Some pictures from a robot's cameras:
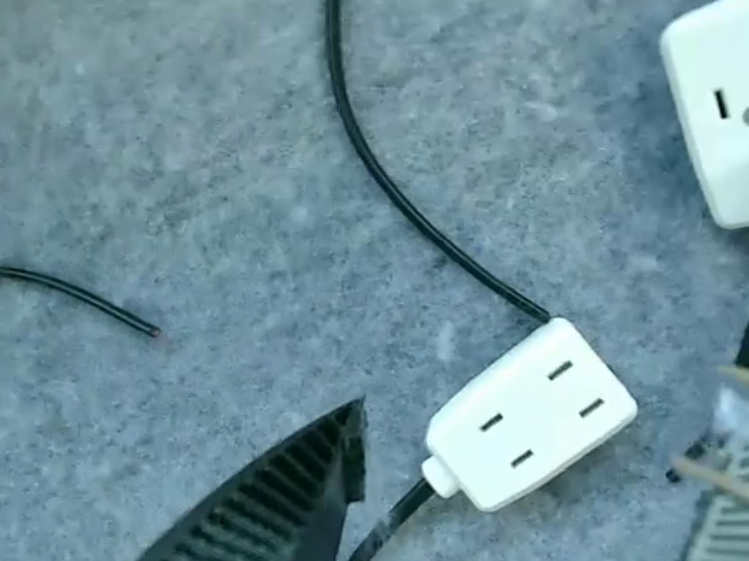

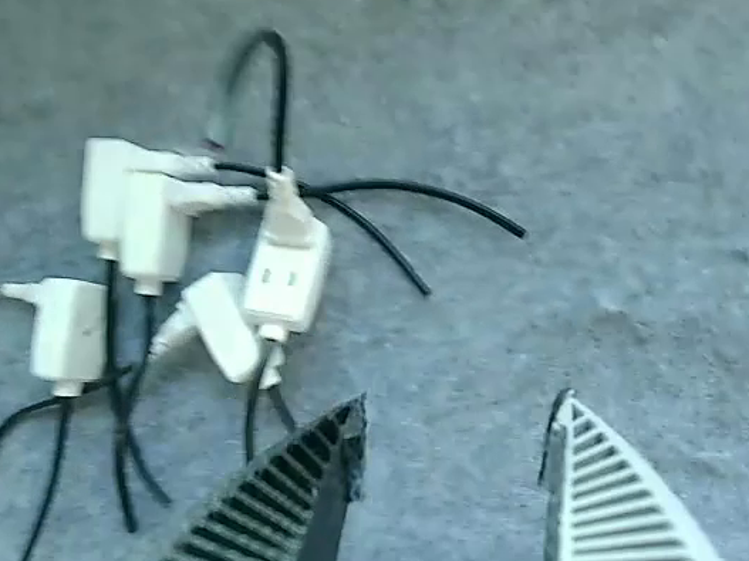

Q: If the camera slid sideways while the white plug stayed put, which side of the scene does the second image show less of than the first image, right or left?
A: left
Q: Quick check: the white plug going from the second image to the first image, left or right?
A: right
